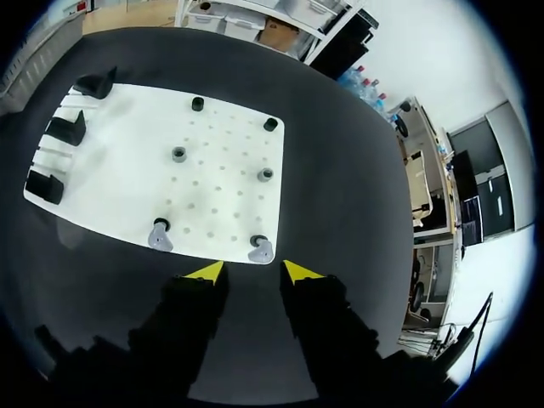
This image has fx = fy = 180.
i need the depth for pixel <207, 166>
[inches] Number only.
6.0
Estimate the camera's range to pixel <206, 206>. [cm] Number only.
14.4
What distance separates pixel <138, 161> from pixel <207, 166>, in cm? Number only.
6.4
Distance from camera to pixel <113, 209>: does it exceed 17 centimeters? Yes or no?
No.
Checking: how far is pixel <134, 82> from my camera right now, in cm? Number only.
14.2
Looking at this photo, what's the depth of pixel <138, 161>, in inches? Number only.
5.0
